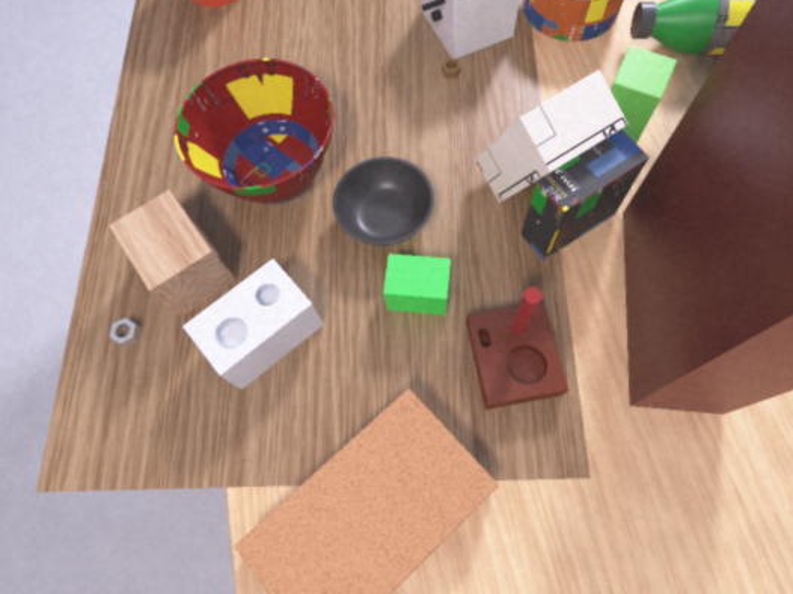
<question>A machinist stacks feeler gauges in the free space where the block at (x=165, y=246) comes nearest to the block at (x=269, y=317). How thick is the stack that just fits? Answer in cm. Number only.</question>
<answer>3.2</answer>
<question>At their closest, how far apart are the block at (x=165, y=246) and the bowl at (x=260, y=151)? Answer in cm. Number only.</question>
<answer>2.4</answer>
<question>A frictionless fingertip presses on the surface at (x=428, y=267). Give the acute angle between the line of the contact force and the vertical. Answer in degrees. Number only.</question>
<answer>0</answer>
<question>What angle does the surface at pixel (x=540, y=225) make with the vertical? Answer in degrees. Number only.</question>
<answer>0</answer>
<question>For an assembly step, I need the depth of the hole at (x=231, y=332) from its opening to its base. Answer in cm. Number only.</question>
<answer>1.0</answer>
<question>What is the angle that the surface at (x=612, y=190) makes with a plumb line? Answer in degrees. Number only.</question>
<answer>0</answer>
